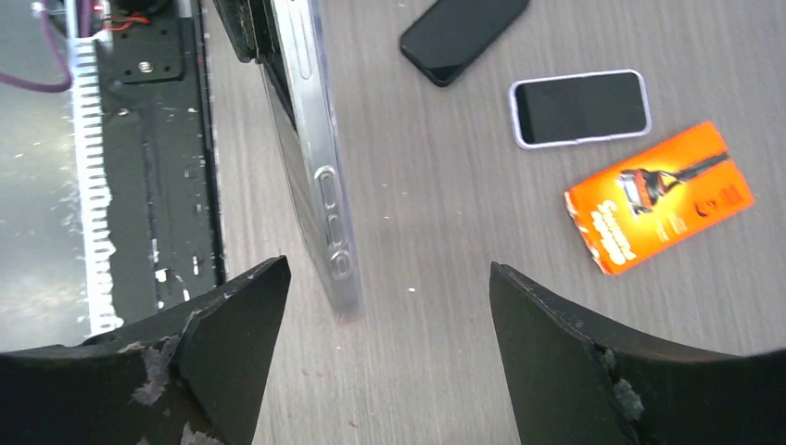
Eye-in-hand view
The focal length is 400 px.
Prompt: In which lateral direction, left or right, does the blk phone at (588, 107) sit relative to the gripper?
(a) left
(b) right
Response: b

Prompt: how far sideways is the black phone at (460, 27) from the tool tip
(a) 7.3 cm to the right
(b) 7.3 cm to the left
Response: a

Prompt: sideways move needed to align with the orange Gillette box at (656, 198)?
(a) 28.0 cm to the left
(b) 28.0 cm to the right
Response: b

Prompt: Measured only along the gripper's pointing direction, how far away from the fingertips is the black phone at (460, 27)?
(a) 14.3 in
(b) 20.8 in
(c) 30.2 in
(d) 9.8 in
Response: a

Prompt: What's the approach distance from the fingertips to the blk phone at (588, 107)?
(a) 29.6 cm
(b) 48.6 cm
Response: a

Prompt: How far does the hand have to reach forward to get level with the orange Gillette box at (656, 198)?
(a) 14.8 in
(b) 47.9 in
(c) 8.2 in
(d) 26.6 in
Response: c

